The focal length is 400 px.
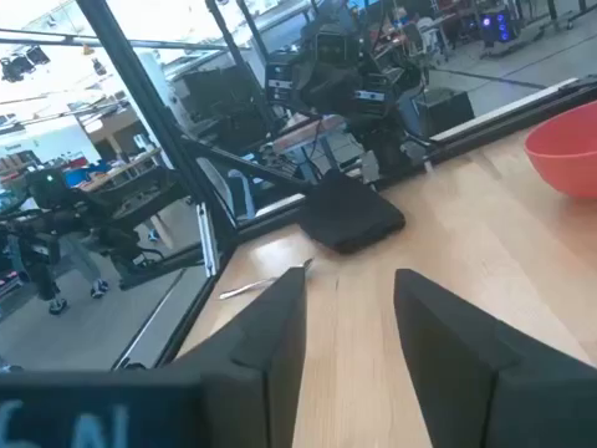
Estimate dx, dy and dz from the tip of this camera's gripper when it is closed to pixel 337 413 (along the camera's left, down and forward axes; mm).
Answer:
(-15, 130, 209)

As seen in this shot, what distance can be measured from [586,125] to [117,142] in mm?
4891

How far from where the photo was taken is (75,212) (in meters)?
0.775

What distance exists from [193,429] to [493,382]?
45 millimetres

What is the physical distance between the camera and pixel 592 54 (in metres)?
3.707

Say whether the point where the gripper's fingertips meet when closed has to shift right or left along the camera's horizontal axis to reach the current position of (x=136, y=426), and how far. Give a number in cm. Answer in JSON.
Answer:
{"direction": "left", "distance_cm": 3.1}

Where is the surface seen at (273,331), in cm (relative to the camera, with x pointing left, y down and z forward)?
(0.4, 1.9, 7.1)

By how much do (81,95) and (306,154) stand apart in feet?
11.418

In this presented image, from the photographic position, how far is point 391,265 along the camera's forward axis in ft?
1.576

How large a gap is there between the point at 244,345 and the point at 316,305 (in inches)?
16.70

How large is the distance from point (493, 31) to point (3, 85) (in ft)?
17.725

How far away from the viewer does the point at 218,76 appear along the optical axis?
105.65 inches

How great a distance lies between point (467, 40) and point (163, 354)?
5480mm

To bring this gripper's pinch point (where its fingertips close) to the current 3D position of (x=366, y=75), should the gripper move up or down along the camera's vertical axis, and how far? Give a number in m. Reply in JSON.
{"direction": "up", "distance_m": 0.227}

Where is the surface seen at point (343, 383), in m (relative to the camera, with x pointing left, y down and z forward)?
(-0.039, 0.135, 0.343)

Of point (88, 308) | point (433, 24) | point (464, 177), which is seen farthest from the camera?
point (433, 24)

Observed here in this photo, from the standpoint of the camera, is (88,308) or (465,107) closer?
(465,107)

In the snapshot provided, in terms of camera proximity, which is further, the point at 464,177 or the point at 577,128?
the point at 464,177

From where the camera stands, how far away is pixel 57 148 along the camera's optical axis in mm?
4328

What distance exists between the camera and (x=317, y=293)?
50.5cm

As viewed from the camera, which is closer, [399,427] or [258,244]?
[399,427]

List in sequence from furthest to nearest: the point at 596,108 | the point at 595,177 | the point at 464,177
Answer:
1. the point at 464,177
2. the point at 596,108
3. the point at 595,177

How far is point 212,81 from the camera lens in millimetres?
2672

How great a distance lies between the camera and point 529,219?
431mm

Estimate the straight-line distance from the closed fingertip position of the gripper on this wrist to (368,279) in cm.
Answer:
37.9

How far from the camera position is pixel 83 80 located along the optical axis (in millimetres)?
4419

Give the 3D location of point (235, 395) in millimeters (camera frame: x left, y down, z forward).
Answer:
(7, 19, 44)
